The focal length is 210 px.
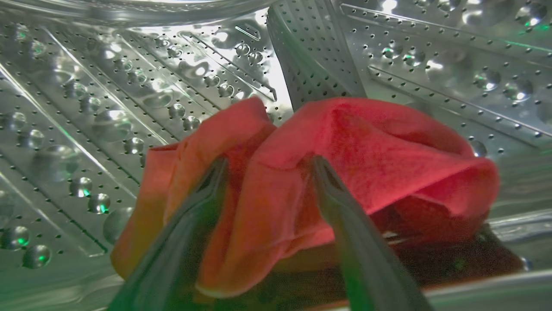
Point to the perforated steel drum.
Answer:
[108,108]

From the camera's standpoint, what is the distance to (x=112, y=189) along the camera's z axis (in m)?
0.182

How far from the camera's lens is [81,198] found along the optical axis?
0.172 m

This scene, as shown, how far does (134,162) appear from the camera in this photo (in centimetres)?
19.6

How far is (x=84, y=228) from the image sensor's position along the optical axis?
16.5cm

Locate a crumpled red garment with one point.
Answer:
[366, 147]

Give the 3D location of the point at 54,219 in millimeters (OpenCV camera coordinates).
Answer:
(-173, 55, 160)

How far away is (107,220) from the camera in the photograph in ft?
0.567

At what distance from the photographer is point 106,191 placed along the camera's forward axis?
0.591 ft

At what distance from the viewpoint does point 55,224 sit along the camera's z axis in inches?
6.26

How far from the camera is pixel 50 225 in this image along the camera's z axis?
158 mm
